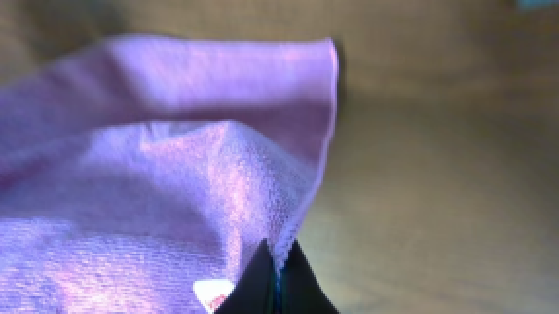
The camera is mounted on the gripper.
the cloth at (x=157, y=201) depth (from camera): 22 cm.
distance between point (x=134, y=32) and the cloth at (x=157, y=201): 17 cm.
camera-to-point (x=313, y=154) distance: 25 cm.
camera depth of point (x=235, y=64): 26 cm.
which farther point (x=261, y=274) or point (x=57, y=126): Point (x=57, y=126).
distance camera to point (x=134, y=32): 28 cm.
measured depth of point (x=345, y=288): 24 cm.
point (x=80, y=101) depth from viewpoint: 28 cm.
